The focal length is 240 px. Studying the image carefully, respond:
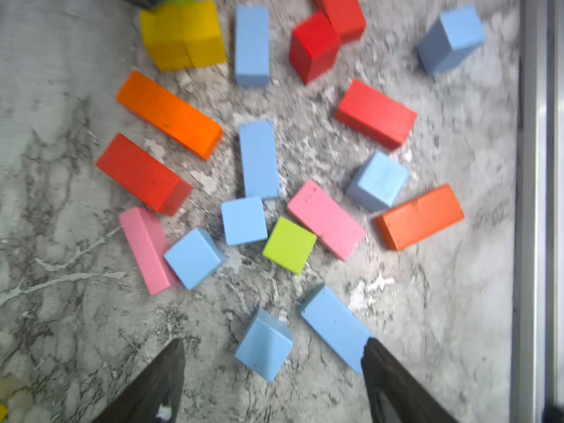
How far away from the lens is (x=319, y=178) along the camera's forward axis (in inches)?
7.99

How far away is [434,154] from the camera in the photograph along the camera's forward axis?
8.32 inches

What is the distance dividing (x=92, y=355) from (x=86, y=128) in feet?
0.572

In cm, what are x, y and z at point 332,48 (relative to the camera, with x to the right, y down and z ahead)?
(3.9, -11.9, 19.0)

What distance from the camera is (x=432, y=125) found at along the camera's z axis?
0.704ft

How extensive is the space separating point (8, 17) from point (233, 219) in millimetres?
276

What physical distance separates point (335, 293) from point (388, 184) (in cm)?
8.8

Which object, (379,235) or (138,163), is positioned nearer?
(138,163)

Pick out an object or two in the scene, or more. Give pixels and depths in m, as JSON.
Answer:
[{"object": "blue cube", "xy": [264, 344], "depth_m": 0.157}]

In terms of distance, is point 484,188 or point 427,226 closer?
point 427,226

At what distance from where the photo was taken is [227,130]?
204 mm

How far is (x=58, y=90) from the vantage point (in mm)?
199

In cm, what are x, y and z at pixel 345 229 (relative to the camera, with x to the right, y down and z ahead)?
(4.8, 1.3, 18.4)

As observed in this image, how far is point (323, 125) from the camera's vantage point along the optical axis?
209 millimetres

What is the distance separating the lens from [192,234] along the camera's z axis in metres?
0.162

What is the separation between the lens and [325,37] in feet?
0.617

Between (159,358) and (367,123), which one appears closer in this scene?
(159,358)

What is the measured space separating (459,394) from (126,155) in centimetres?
30.4
